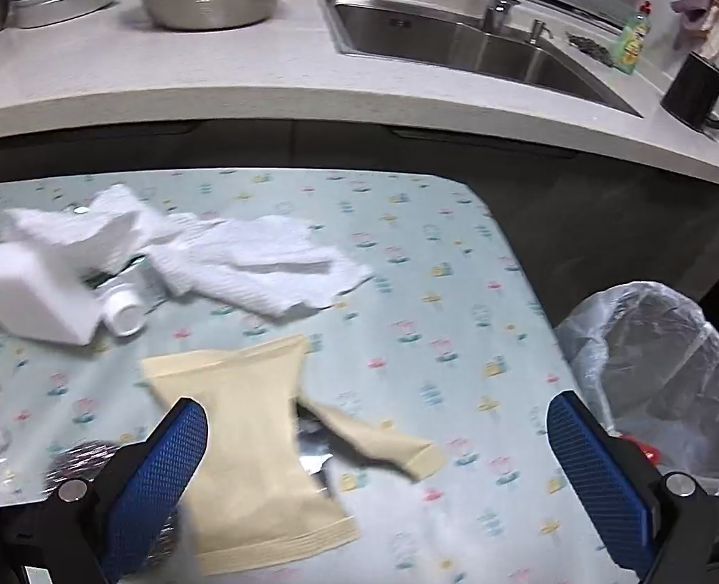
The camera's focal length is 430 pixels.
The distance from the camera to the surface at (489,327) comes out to 33.0 cm.
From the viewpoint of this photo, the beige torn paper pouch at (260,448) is 20.9 cm away.
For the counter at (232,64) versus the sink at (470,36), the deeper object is the sink.
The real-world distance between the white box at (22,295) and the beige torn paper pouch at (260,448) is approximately 16.5 cm.
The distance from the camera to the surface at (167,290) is 29.7 cm.
